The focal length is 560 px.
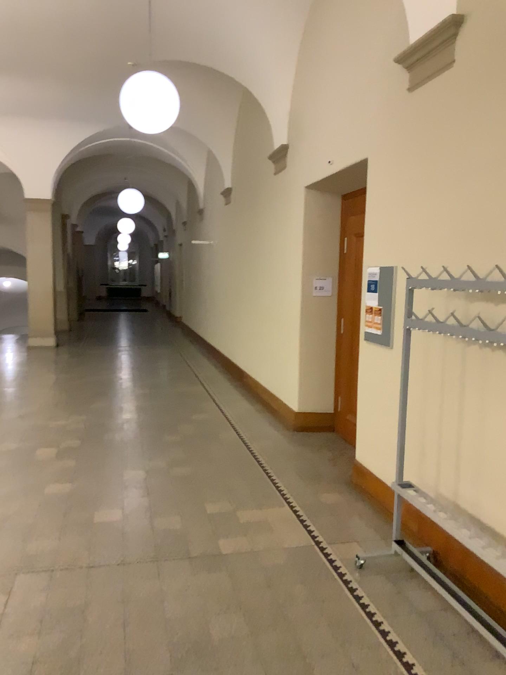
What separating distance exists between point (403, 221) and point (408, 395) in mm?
1212

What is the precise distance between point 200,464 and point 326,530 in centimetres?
151

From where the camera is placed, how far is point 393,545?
3.62m

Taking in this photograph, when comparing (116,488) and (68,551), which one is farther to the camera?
(116,488)

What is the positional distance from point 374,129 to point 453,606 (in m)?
3.32

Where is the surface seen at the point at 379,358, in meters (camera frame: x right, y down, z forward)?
(0.98, 0.22, 4.30)

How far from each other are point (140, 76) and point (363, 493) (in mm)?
3870

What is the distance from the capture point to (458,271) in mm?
3289

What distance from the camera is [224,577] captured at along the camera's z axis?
3.21m

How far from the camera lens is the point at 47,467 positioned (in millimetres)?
4793

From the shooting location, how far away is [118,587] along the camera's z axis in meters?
3.06

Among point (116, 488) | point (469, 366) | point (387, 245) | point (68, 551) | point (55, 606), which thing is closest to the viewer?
point (55, 606)

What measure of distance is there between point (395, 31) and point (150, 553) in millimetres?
3910

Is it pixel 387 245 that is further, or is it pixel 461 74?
pixel 387 245

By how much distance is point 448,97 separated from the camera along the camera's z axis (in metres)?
3.35

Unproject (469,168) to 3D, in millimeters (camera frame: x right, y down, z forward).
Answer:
(1229, -912, 3162)

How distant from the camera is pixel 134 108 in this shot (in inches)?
184

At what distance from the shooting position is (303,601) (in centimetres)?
300

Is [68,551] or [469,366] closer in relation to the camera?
[469,366]

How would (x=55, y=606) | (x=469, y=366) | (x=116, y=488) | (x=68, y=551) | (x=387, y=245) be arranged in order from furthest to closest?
(x=116, y=488), (x=387, y=245), (x=68, y=551), (x=469, y=366), (x=55, y=606)

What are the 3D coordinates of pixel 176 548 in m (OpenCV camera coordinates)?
(-0.48, 1.38, 3.53)

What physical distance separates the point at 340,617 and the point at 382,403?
5.81 ft

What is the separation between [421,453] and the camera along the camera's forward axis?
373 centimetres
